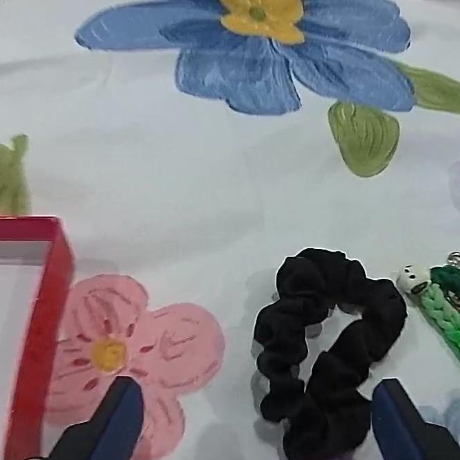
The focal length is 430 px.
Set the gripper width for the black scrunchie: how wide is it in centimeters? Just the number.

4.6

